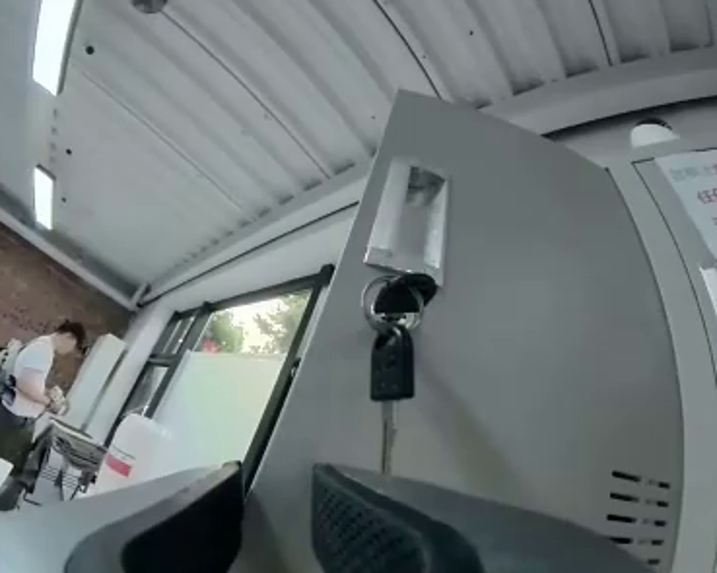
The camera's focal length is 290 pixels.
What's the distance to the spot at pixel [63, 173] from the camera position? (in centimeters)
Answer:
It's about 189.3cm away.
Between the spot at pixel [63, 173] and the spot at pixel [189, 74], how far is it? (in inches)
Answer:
81.3in or so.
